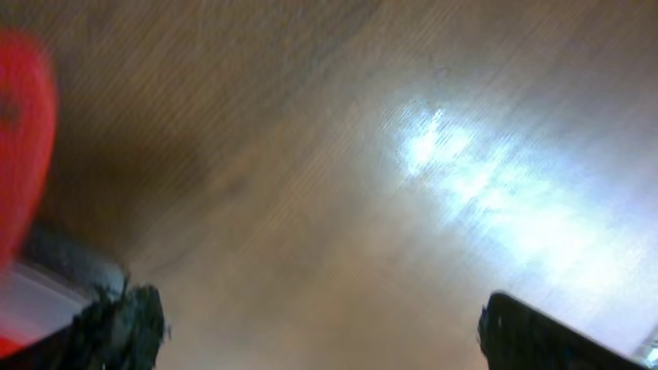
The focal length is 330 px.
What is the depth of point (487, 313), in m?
0.093
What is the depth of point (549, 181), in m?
0.211
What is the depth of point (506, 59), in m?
0.184
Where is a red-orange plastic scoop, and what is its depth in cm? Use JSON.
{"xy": [28, 102], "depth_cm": 13.7}
